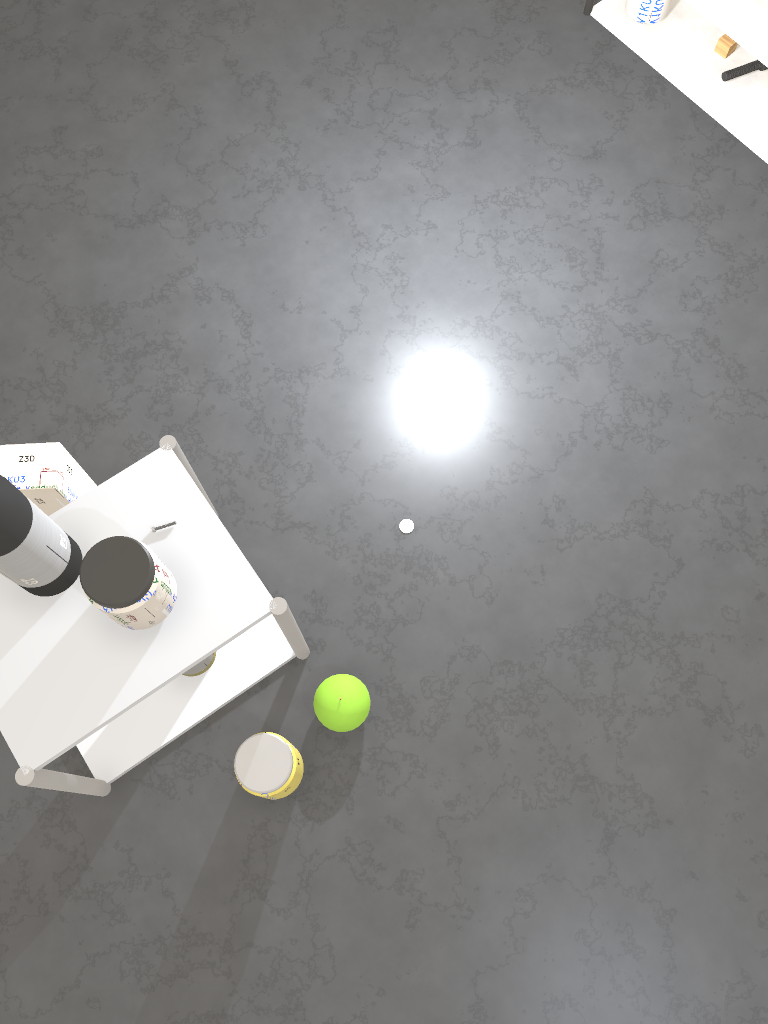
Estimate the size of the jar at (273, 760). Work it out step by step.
True size ≈ 7.5 cm
Edges: (245, 789), (290, 744)
Apparent size = √((290 − 245)² + (789 − 744)²) = 64 px
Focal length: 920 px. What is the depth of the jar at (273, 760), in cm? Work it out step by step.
Distance from the camera = focal length × true size ÷ apparent size = 920 × 7.5 ÷ 64 = 107.8 cm
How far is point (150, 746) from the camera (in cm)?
122.2
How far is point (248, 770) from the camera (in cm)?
111.0
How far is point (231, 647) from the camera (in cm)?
126.5
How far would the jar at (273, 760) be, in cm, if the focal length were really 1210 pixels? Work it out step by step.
Distance from the camera = focal length × true size ÷ apparent size = 1210 × 7.5 ÷ 64 = 141.8 cm
